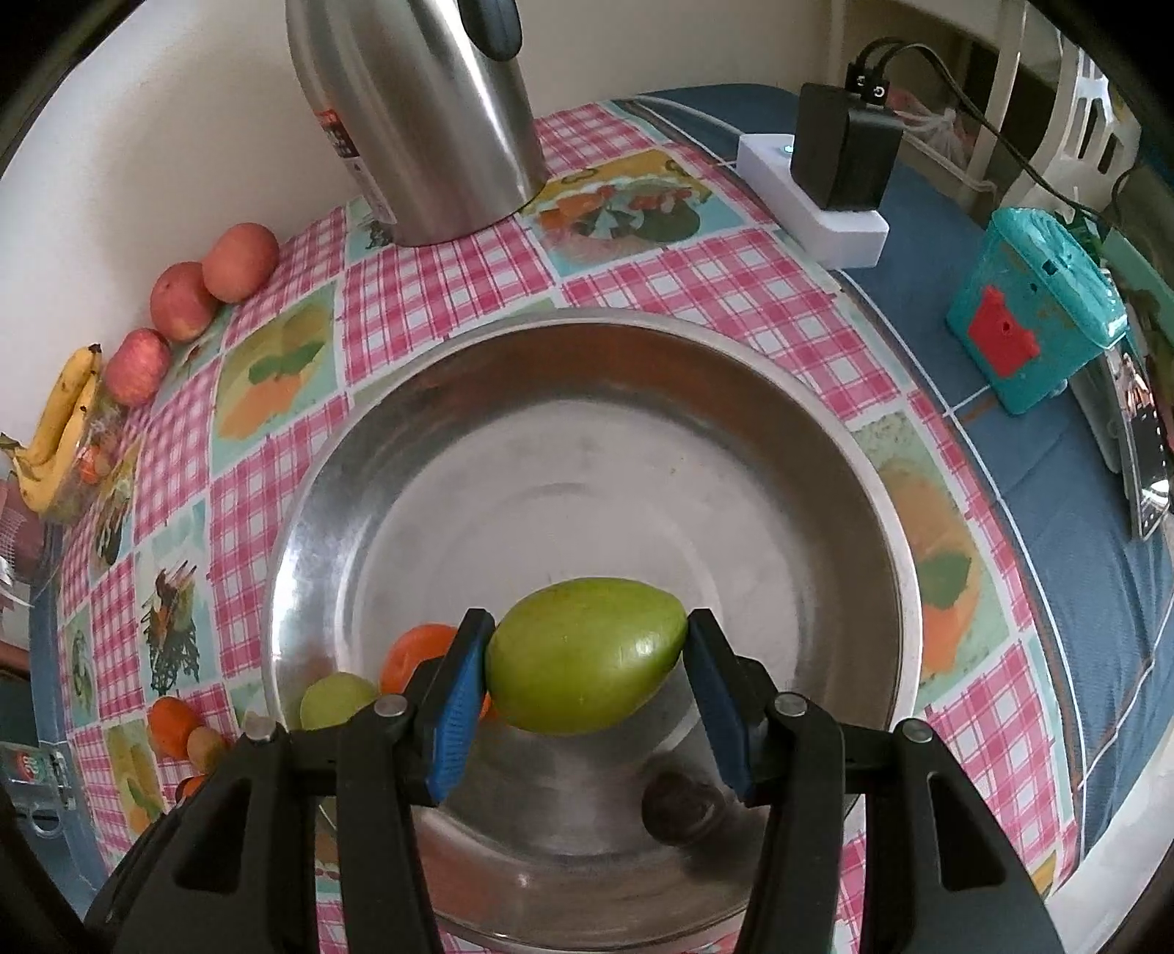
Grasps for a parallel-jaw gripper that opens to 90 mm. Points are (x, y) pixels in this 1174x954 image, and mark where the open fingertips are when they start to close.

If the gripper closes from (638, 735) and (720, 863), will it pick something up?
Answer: No

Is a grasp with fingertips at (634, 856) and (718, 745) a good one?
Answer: Yes

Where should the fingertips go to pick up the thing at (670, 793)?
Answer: [[609, 815], [752, 790]]

